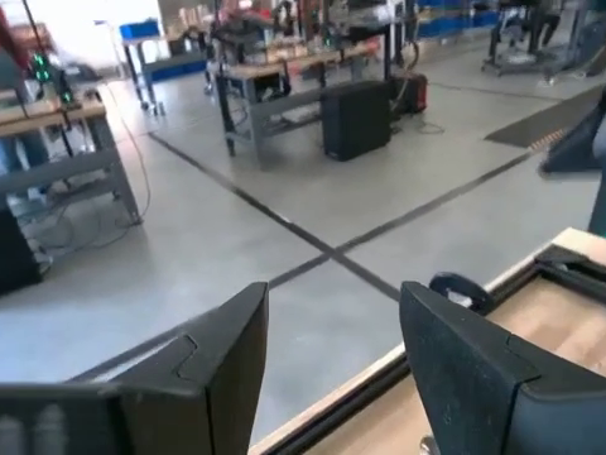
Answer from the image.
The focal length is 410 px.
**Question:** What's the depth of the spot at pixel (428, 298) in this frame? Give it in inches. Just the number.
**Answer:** 3.7

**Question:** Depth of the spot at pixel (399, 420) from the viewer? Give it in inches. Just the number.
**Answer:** 18.9

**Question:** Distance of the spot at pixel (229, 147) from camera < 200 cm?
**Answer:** No

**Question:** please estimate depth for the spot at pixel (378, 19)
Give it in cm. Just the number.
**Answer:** 408.1

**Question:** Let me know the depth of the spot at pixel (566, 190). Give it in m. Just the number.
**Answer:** 2.789

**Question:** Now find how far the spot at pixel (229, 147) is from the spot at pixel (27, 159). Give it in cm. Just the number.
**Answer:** 180.1

